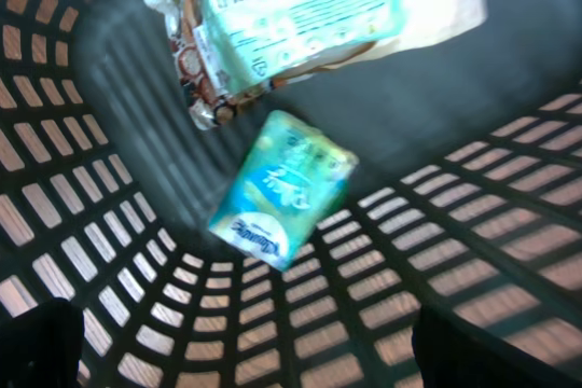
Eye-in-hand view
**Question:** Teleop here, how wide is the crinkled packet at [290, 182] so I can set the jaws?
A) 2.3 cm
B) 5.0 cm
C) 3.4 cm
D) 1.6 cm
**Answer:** B

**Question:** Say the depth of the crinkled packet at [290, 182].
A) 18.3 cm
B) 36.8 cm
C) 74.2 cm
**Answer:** A

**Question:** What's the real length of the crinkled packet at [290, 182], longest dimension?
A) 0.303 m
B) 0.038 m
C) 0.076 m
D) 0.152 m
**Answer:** C

